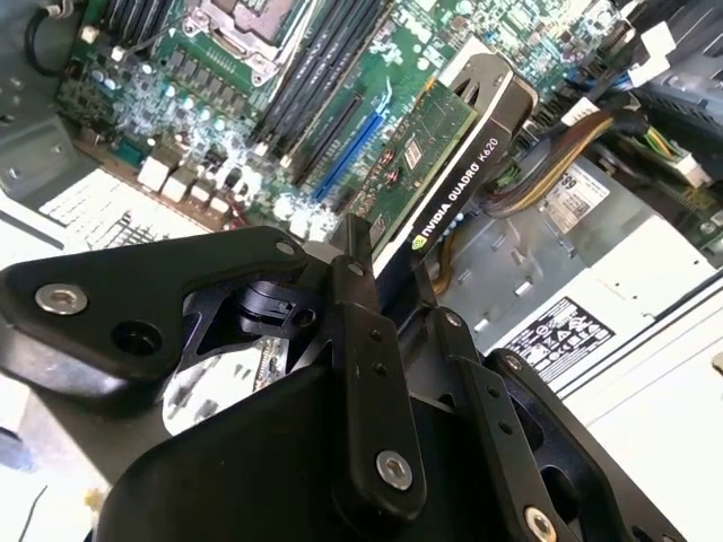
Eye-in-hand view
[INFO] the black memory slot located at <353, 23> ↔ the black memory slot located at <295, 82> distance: 5.9 centimetres.
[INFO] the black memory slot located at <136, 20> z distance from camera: 31.2 centimetres.
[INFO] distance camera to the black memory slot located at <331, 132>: 34.9 centimetres.
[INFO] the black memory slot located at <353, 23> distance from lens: 31.3 centimetres.
